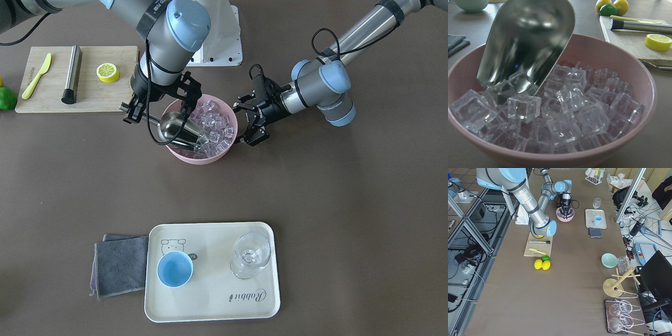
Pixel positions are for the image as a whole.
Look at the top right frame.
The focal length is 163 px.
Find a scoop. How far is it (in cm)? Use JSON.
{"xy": [529, 38], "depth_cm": 21.6}
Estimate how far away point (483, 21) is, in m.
0.57
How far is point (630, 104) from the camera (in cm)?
16.6
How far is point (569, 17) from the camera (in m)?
0.20
